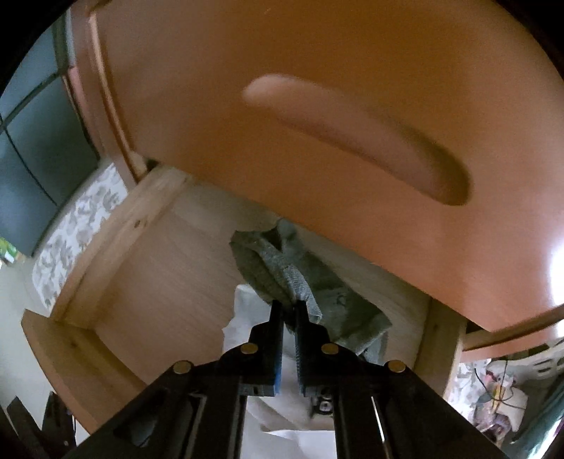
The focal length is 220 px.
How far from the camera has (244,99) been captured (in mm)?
76

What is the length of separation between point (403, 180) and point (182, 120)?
11.9cm

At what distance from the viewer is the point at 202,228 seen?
22.9 centimetres

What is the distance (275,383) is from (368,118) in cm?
9.8

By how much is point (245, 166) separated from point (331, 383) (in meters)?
0.110

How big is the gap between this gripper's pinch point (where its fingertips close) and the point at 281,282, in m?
0.017

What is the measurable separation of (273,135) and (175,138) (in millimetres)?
75

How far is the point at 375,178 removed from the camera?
0.264 feet

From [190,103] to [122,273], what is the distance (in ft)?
0.625

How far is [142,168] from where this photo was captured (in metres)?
0.177

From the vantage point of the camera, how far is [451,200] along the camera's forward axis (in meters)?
0.067

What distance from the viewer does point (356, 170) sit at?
82 mm

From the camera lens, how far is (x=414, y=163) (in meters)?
0.066

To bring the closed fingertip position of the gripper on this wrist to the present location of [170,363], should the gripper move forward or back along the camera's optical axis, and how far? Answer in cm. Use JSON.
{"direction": "forward", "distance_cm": 3.4}

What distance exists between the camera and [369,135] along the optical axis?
0.220ft

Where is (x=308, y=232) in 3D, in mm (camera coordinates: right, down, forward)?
(25, -18, 245)

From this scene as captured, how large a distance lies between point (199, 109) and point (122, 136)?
0.113 meters

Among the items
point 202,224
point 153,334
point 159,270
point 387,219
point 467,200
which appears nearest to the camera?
point 467,200

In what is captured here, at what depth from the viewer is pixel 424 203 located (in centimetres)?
7.6

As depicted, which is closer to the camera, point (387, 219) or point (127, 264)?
point (387, 219)

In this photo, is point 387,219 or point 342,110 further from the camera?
point 387,219

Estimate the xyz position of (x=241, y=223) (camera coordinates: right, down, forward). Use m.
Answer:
(-0.049, -0.028, 0.238)

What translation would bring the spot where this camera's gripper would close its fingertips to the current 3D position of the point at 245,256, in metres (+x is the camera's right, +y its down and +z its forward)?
(-0.028, -0.032, 0.013)

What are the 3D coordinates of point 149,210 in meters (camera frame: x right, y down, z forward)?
(-0.145, -0.041, 0.194)

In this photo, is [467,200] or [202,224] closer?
[467,200]

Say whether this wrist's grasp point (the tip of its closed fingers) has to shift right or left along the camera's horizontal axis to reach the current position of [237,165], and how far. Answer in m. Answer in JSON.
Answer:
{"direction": "left", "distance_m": 0.028}

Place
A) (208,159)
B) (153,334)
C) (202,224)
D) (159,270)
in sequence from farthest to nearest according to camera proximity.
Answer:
1. (202,224)
2. (159,270)
3. (153,334)
4. (208,159)
